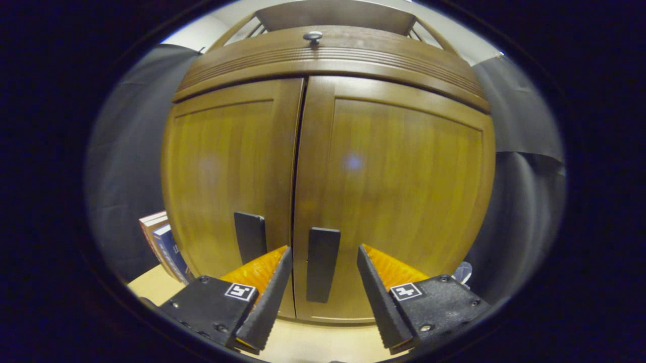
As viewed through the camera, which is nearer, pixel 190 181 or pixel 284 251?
pixel 284 251

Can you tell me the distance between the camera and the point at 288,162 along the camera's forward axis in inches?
6.70

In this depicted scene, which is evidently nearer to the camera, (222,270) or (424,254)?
(424,254)

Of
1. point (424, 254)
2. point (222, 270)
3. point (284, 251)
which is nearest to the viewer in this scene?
point (284, 251)

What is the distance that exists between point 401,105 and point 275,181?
17.6cm

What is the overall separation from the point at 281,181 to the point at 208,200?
125 mm

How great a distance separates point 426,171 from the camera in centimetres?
15.6

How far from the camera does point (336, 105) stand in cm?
15.5

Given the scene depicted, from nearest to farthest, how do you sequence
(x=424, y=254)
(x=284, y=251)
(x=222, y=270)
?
1. (x=284, y=251)
2. (x=424, y=254)
3. (x=222, y=270)

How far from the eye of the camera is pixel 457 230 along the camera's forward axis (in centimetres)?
16.2

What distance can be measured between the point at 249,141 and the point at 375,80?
0.566 ft

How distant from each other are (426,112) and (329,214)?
0.592 feet

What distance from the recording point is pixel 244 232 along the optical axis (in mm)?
151

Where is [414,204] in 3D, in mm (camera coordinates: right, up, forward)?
(104, -25, 165)

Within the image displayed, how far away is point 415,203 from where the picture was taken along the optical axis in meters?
0.164

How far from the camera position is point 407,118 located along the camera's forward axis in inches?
5.84

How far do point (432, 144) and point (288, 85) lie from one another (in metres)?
0.188

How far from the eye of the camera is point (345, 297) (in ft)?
0.659

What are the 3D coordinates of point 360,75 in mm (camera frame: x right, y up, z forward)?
(43, 148, 146)

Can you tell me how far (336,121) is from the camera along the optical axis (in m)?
0.159

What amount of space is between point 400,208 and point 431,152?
0.276 ft

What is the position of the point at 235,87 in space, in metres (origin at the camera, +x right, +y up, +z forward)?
(-0.125, 0.156, 0.160)
